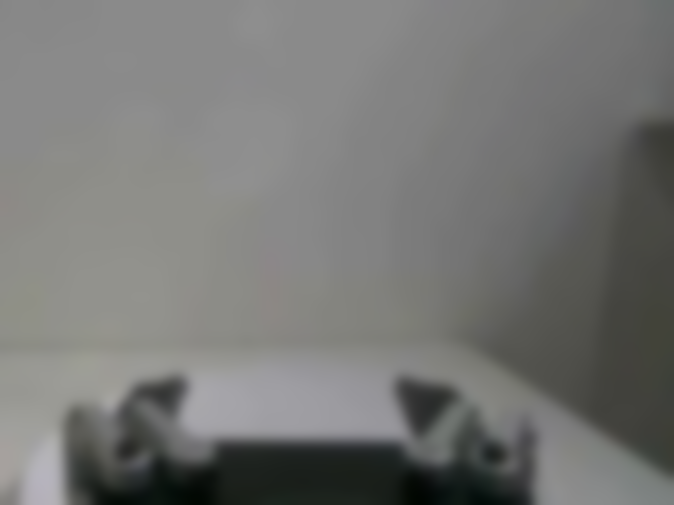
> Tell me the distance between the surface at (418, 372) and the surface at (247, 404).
Around 21.7 centimeters, point to point.
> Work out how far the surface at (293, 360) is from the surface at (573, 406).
Looks like 43.8 centimeters.
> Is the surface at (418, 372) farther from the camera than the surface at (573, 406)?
Nope
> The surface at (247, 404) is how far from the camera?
Somewhere near 48.4 centimeters.
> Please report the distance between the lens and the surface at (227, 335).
It's roughly 69.2 centimeters from the lens.
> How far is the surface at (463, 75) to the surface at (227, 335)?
The distance is about 44.4 centimeters.
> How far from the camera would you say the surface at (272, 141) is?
Close to 67.5 centimeters.
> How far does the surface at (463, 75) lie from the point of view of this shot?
Maybe 72.4 centimeters.
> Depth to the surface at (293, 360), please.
Depth: 64.2 centimeters.
